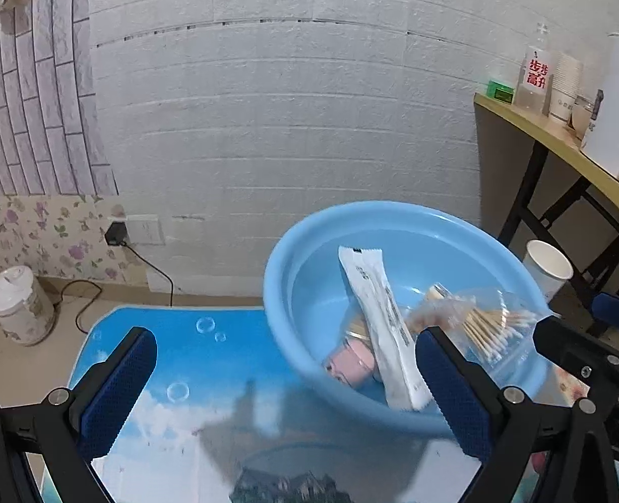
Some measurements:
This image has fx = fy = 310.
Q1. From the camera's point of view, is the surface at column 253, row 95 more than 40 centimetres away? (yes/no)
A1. Yes

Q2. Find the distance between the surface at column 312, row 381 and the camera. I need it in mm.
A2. Approx. 170 millimetres

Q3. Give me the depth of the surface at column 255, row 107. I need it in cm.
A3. Approx. 60.7 centimetres

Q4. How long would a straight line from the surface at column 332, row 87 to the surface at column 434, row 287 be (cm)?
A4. Approx. 48.3 centimetres

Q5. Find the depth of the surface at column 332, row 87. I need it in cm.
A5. Approx. 58.9 centimetres

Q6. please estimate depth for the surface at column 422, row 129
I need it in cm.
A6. Approx. 65.5 centimetres

